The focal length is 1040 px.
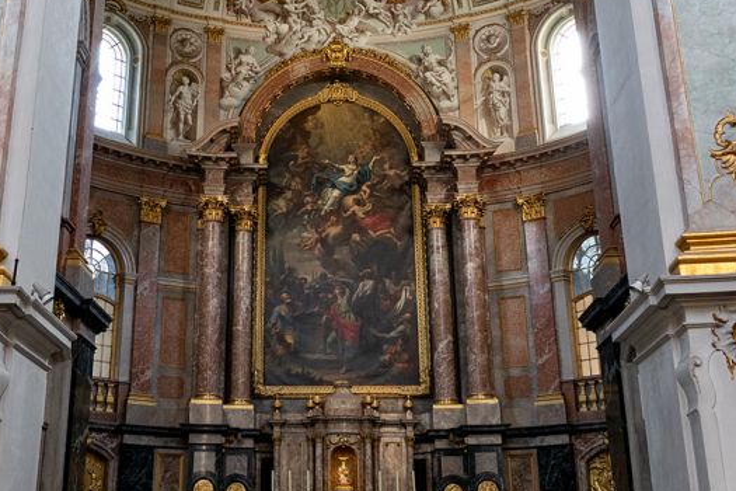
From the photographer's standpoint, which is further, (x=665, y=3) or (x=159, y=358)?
(x=159, y=358)

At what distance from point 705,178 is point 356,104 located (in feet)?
48.1

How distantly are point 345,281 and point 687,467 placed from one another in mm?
14285

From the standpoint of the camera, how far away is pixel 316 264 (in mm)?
22447

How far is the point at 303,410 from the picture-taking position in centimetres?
2099

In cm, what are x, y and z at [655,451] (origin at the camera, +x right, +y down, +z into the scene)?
(244, 174, 923)

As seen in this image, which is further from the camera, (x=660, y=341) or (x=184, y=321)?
(x=184, y=321)

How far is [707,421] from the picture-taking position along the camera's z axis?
821 cm

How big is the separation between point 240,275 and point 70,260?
7.96 metres

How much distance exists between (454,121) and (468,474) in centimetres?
726

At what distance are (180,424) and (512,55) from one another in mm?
10534

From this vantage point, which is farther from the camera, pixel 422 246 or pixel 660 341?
pixel 422 246

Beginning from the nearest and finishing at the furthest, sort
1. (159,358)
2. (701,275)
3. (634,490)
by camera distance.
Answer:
(701,275), (634,490), (159,358)

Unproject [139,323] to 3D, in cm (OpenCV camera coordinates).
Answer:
(-460, 156, 2079)

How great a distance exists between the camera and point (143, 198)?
846 inches

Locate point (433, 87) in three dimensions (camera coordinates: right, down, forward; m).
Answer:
(1.45, -3.51, 23.06)

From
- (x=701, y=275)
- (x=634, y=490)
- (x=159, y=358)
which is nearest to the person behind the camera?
(x=701, y=275)

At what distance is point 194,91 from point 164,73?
0.78m

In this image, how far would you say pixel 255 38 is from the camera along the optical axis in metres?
23.2

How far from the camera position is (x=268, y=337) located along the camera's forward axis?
21.8 meters

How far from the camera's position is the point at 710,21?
30.9 feet

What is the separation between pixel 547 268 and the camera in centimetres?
2169

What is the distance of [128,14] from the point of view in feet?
71.9
